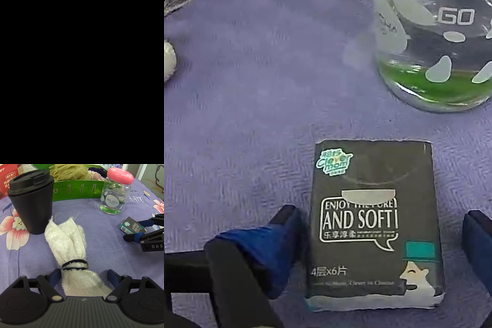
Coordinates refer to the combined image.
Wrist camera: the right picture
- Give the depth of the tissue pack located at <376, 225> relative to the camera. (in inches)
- 5.3 in or so.
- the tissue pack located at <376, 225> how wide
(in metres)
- It measures about 0.044 m.
